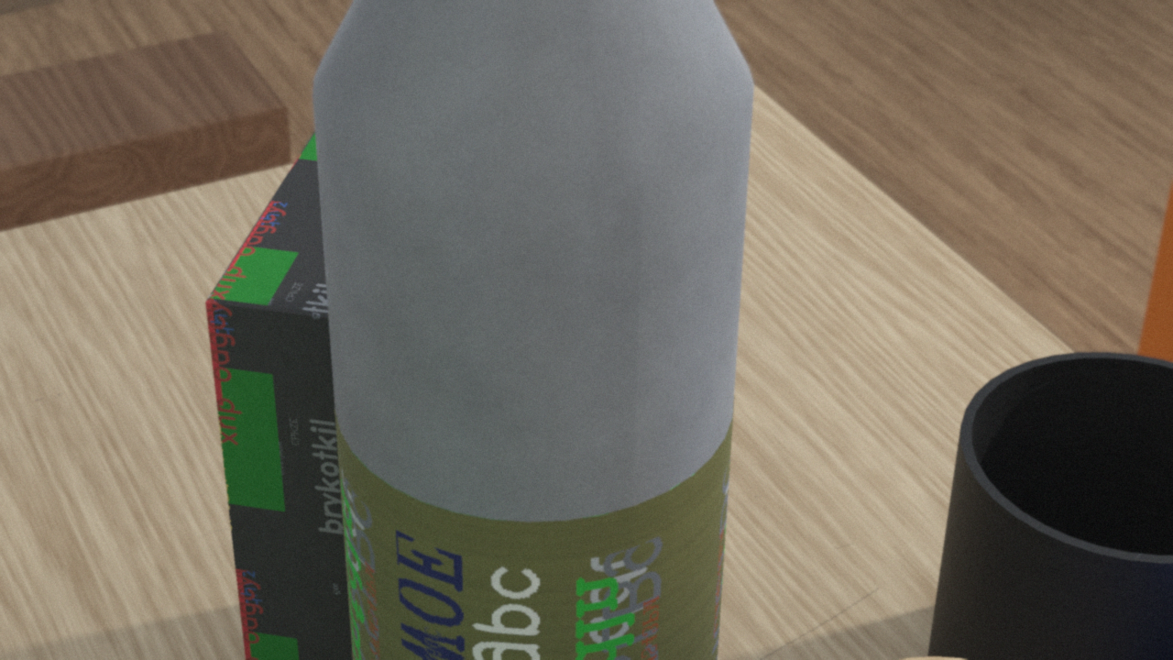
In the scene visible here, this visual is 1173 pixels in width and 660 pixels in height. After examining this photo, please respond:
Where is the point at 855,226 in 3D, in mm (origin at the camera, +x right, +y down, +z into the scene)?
(105, -40, 812)

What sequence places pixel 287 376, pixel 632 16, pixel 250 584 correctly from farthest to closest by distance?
pixel 250 584
pixel 287 376
pixel 632 16

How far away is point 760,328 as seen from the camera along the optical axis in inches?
29.67

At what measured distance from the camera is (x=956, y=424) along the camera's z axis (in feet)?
2.32

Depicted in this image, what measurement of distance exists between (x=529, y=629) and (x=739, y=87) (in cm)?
12.3

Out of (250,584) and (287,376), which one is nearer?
(287,376)

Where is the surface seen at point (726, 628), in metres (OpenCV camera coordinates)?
(0.042, 0.090, 0.624)

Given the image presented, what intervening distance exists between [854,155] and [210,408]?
6.632 feet

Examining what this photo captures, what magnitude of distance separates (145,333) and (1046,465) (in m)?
0.33

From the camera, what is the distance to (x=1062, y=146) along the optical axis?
2686 mm

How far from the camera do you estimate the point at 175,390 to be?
71.9 centimetres

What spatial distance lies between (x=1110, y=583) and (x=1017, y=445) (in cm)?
8.3

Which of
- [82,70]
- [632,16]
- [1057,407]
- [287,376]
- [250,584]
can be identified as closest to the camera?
[632,16]

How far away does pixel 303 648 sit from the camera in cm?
53.0

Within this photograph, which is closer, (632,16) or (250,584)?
(632,16)

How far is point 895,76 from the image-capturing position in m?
2.84

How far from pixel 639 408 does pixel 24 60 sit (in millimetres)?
2583

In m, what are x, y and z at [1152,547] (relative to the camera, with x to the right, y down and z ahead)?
(0.169, 0.065, 0.622)

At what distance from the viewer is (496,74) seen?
377 millimetres

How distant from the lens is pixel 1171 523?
61.3 centimetres

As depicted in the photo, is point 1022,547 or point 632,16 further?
point 1022,547

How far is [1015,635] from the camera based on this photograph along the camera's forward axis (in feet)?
1.81

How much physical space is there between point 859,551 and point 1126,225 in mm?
1971
